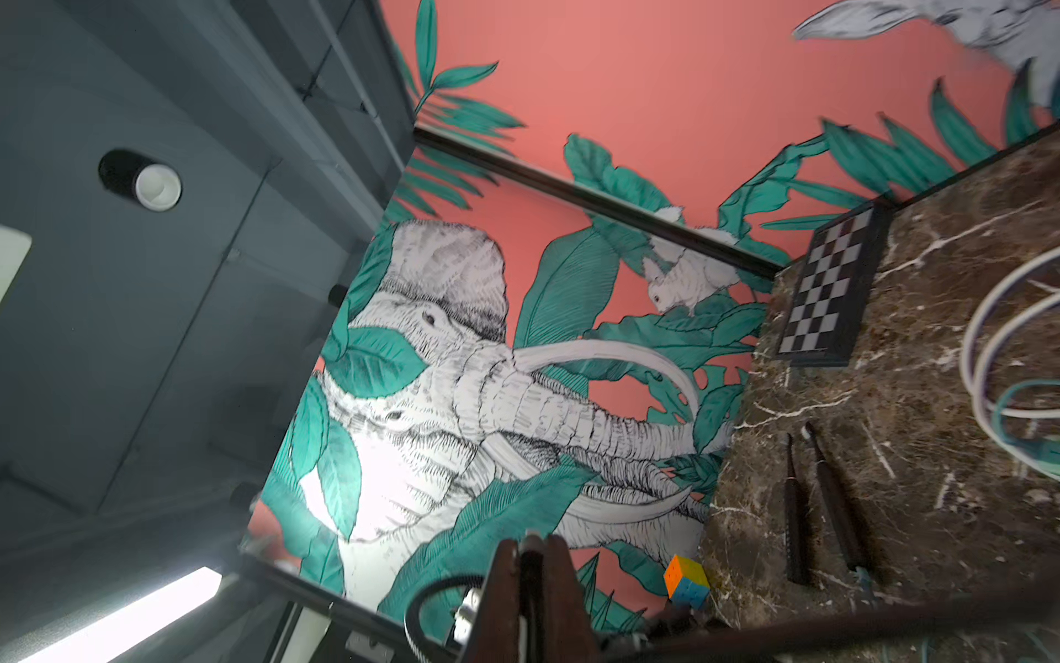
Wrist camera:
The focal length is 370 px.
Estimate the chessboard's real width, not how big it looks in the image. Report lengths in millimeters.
119
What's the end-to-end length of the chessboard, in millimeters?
256
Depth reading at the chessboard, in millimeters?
590
